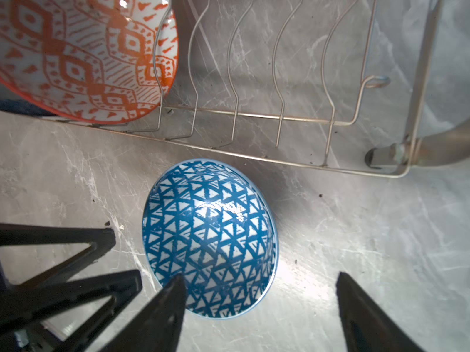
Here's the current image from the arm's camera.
Find the gripper displacement, left-right and up-down in the camera view, that aligns it with the orange-white geometric bowl near column 77, row 60.
1. right: 13.2 cm and down: 9.0 cm
2. right: 13.2 cm and up: 9.0 cm
3. left: 13.2 cm and down: 9.0 cm
4. left: 13.2 cm and up: 9.0 cm
4. left: 13.2 cm and up: 9.0 cm

To get my fingers lined up with the blue-white triangle bowl near column 209, row 238, which way and how far do I move sideways?
1. right: 4.9 cm
2. left: 4.9 cm
2. left: 4.9 cm

The orange-white geometric bowl near column 77, row 60: how far in front of the fingers, along the direction the hand points?
1. 17.0 cm
2. 10.3 cm
3. 28.1 cm
2. 10.3 cm

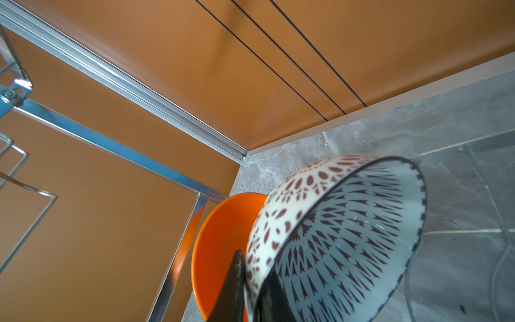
To get my fingers lined up with the plain orange bowl near column 220, row 245, which way and how far do I move sideways?
1. left: 2.7 cm
2. right: 2.7 cm
1. left: 2.7 cm

The plain orange bowl near column 220, row 245: how far in front of the fingers, along the direction the hand points?
1. 19.7 cm
2. 12.7 cm
3. 8.2 cm
4. 5.3 cm
4. 5.3 cm

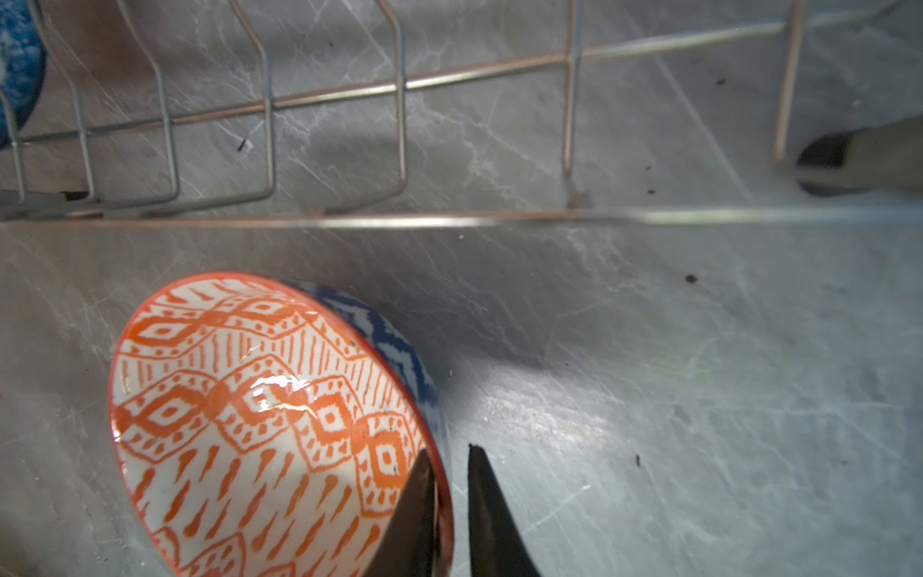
To get my fingers lined up with the orange-and-white bowl near column 260, row 424, which way and how far do I move sideways?
1. right: 7.9 cm
2. left: 7.9 cm
2. left: 7.9 cm

The orange-and-white bowl near column 260, row 424: how far in front of the fingers, along the direction the hand points?
1. 2.0 cm
2. 3.5 cm
3. 11.4 cm
4. 6.3 cm
2. 3.5 cm

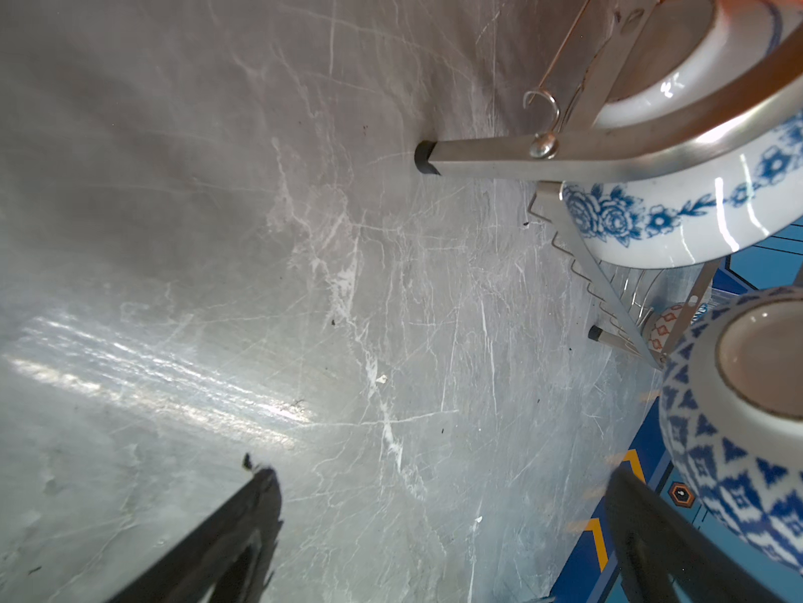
To get my fingers lined up with the blue floral bowl near column 706, row 208, which way and how far do I move sideways?
1. right: 9.8 cm
2. left: 9.8 cm
1. right: 9.8 cm

The blue floral bowl near column 706, row 208: how far in front of the fingers, along the direction the hand points?
1. 6.3 cm
2. 3.6 cm
1. 6.3 cm

